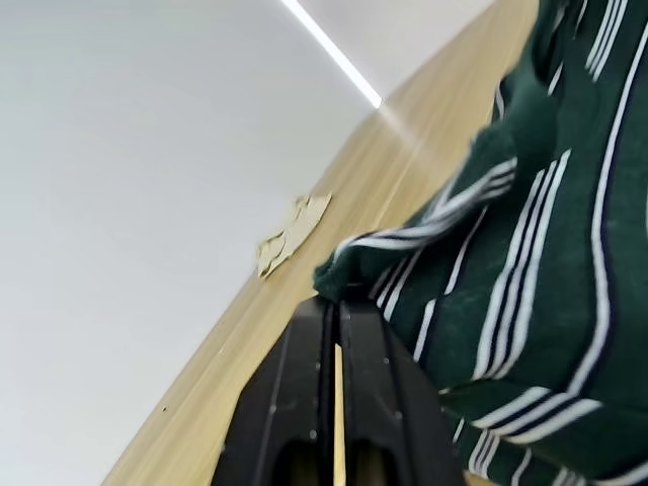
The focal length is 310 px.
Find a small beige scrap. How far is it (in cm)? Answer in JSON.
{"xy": [277, 247], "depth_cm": 66.6}
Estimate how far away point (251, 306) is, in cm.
55.3
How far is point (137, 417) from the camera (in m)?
0.556
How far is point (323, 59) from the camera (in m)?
0.839
